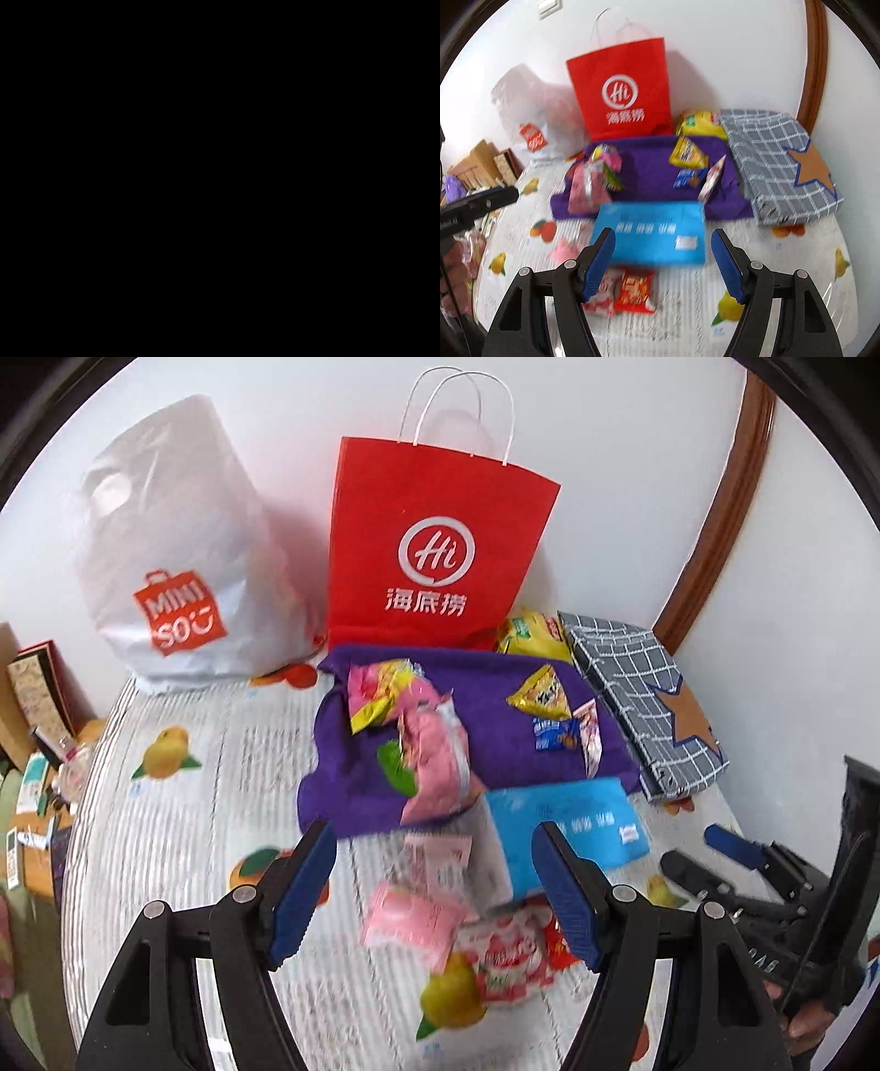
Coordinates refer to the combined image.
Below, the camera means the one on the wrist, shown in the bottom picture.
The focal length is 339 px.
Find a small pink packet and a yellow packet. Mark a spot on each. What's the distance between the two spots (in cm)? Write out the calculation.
Small pink packet: at (410, 921), depth ≈ 21.0 cm
Yellow packet: at (542, 694), depth ≈ 39.0 cm
Offset in the image plane ≈ 23.2 cm
Depth offset = 39.0 − 21.0 = 18.0 cm
Straight-line distance = √(offset in the image plane² + depth offset²) = √(23.2² + 18.0²) = 29.4 cm
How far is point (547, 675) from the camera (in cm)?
38.1
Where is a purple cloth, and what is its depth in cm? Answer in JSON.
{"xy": [495, 707], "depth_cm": 40.5}
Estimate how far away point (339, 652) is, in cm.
35.8
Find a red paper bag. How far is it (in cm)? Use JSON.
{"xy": [434, 539], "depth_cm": 31.1}
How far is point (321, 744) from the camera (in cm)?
27.9
